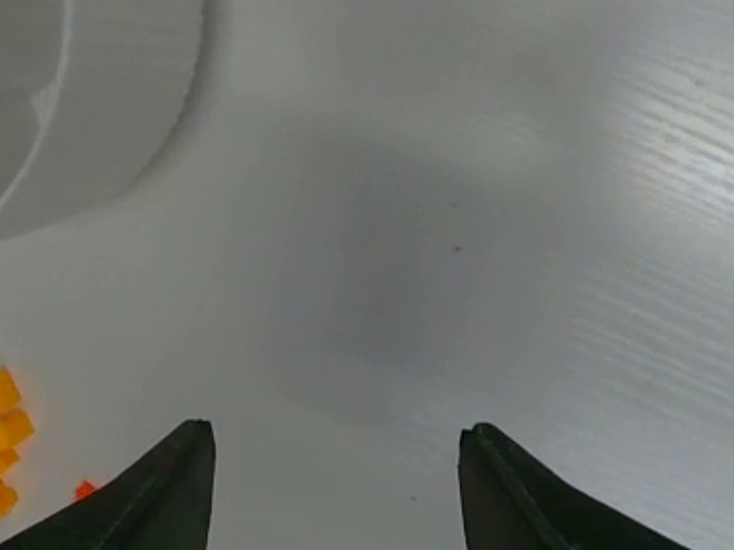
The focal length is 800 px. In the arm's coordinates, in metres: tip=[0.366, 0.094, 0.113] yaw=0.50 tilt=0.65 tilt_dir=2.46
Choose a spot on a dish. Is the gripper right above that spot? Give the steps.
Dish: at (113, 13)
Where the gripper would land: (442, 295)
Gap right in the image: about -0.071 m
Gap up in the image: about 0.083 m
Image right, in the arm's axes = (cos(yaw), sin(yaw)) = (cos(0.50), sin(0.50)) = (0.878, 0.479)
Image up, in the arm's axes = (-sin(yaw), cos(yaw)) = (-0.479, 0.878)
Move = gap right * image right + gap up * image up = -0.071 * (0.878, 0.479) + 0.083 * (-0.479, 0.878) = (-0.102, 0.039) m
Target = tip + move = (0.366, 0.094) + (-0.102, 0.039) = (0.264, 0.133) m
Distance to move = sqrt((-0.102)^2 + 0.039^2) = 0.109 m
Lined up (within 0.02 m)? 0.109 >= 0.02, so no
